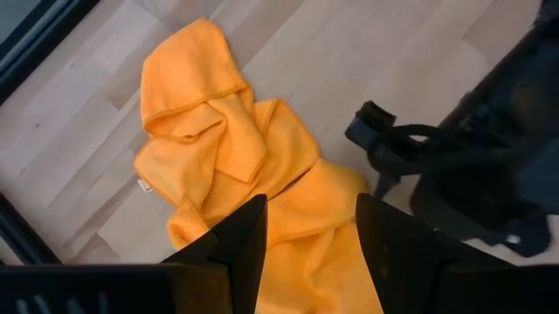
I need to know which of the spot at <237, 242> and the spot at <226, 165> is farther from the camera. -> spot at <226, 165>
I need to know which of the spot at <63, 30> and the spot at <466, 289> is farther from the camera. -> spot at <63, 30>
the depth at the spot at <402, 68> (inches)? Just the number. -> 13.7
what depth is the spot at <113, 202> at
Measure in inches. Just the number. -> 14.3
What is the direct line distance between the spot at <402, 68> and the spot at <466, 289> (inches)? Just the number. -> 13.8
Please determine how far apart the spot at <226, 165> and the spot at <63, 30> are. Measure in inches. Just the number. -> 12.5
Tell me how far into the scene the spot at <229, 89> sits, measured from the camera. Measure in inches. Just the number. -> 13.8
